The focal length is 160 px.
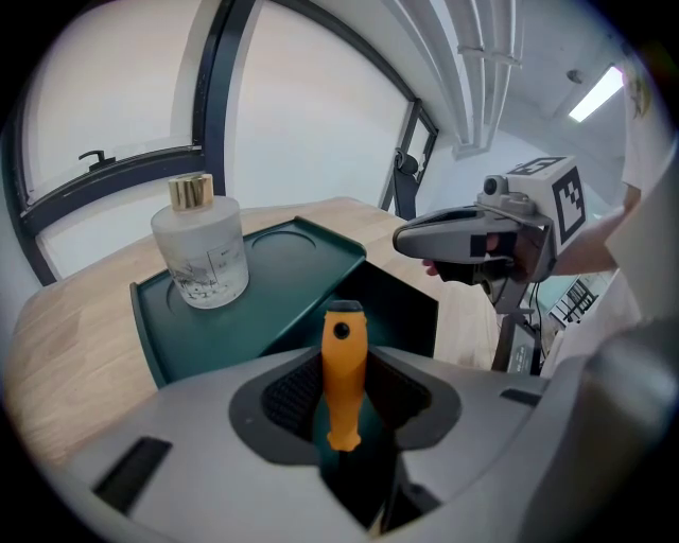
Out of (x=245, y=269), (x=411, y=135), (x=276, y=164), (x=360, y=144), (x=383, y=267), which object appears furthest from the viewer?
(x=411, y=135)

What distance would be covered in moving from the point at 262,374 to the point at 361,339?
0.191 ft

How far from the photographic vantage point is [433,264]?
167mm

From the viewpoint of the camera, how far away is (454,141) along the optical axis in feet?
4.935

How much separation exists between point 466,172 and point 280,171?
2.338 metres

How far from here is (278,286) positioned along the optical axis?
5.39 inches

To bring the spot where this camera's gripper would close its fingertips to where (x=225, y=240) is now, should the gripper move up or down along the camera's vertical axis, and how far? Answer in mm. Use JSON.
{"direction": "up", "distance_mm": 73}

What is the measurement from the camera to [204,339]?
0.273ft

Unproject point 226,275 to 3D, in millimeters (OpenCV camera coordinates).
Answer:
(-78, 3, 100)

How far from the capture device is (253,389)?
0.052 meters

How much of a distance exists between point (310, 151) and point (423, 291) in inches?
36.25

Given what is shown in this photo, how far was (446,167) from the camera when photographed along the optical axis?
1.728 meters

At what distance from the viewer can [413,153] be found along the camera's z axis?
1.571 meters

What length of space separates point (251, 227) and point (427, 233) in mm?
364

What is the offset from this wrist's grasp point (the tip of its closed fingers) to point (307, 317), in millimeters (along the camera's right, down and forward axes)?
(-33, -16, 16)

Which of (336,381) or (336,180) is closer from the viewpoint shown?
(336,381)

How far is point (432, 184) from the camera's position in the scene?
1938 mm

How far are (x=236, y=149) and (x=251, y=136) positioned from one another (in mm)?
91

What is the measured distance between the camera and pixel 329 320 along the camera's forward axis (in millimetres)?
95

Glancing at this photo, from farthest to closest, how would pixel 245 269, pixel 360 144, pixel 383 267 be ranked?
pixel 360 144 > pixel 383 267 > pixel 245 269

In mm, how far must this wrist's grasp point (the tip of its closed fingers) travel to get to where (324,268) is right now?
86

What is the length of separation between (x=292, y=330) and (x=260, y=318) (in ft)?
0.082

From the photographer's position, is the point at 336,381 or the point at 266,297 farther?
the point at 266,297

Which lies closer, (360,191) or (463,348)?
(463,348)

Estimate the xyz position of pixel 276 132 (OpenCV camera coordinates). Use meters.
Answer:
(-0.288, -0.652, 0.583)

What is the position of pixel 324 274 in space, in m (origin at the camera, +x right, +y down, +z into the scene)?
(-0.014, 0.003, 0.164)

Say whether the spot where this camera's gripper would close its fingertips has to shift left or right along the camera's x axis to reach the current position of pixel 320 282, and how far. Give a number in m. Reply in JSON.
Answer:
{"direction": "left", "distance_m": 0.024}
